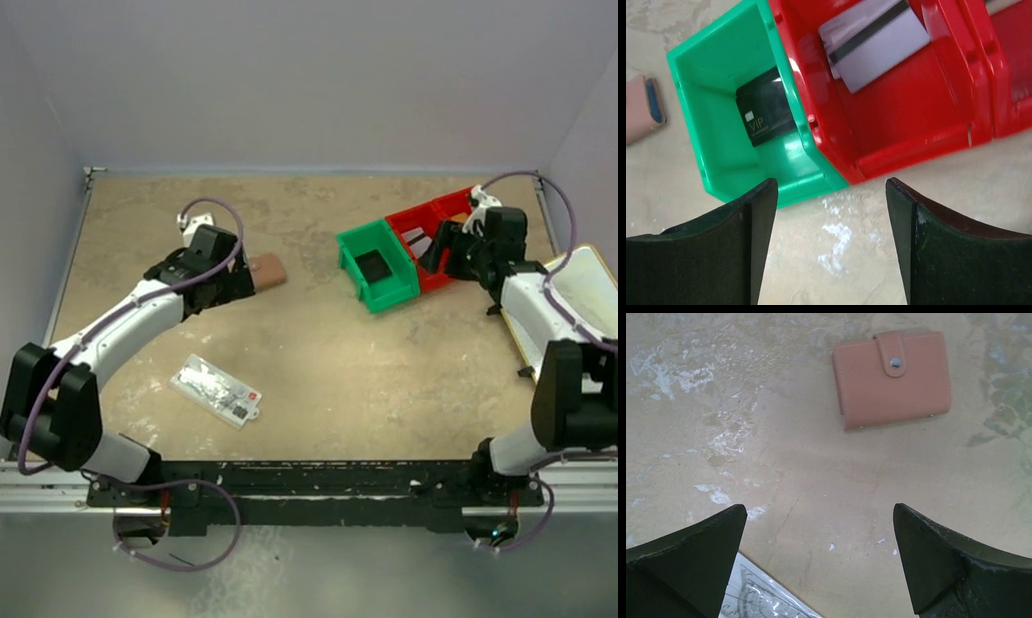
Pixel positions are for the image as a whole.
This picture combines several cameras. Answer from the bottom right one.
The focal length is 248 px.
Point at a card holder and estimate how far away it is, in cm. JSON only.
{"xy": [892, 377], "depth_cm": 21.9}
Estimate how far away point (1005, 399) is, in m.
0.263
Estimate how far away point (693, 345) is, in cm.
21.5
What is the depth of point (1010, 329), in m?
0.252
